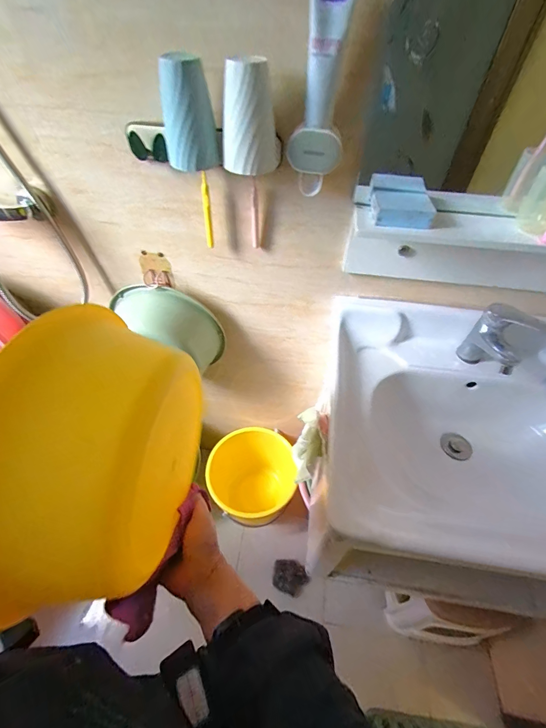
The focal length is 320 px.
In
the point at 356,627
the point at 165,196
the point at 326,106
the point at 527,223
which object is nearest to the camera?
the point at 326,106

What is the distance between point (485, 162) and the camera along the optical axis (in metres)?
1.698

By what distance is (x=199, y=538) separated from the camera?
0.368 m

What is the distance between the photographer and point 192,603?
0.341 m

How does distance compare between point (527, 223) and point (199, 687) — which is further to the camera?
point (527, 223)

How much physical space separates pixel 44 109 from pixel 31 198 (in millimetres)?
162

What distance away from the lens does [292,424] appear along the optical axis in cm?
119.4

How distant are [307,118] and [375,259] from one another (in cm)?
27.0

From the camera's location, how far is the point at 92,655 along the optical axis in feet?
0.970

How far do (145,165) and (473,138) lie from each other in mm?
1868

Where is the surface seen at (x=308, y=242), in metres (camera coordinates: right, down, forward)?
(0.070, -0.239, 0.632)

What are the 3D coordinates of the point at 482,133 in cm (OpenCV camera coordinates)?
(106.7, -117.4, 164.3)

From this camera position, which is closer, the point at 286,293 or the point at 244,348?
the point at 286,293

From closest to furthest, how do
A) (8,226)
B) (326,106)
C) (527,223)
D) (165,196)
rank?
(326,106) → (527,223) → (165,196) → (8,226)

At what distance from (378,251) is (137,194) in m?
0.478

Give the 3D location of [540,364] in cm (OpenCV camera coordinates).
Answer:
(56.0, 0.2, 67.4)

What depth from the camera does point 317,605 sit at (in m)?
1.039

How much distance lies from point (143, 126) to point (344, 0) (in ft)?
1.050

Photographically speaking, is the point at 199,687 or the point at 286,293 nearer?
the point at 199,687

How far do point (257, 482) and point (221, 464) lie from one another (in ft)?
0.540

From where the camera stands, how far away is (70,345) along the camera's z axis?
27.0 cm

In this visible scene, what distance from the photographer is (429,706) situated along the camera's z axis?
90.1 centimetres

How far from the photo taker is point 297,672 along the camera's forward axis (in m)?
0.267
